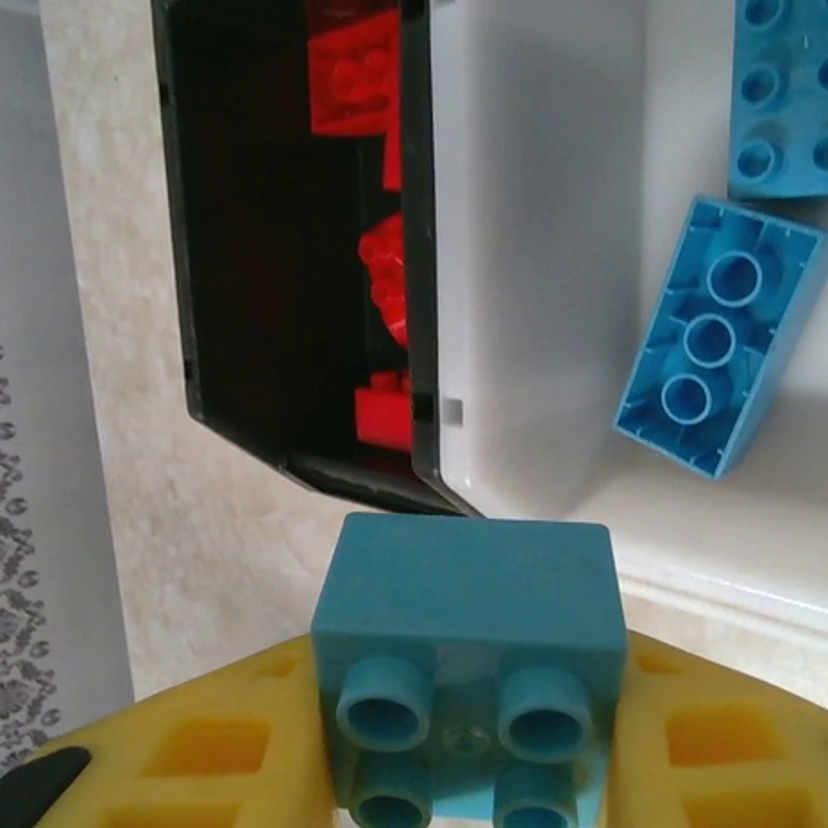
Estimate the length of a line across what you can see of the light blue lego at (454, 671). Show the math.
Real size ≈ 3.1 cm
Endpoints: (319, 671), (623, 671)
Size in pixels = 623 - 319 = 304 px
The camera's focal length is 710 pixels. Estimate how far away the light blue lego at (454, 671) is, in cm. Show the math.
Depth = focal length * real size / size in pixels = 710 * 3.1 / 304 = 7.2 cm
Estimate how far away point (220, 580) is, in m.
0.419
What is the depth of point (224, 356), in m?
0.245
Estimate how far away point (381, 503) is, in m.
0.247
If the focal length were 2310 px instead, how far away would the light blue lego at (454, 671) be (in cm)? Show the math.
Depth = focal length * real size / size in pixels = 2310 * 3.1 / 304 = 23.6 cm
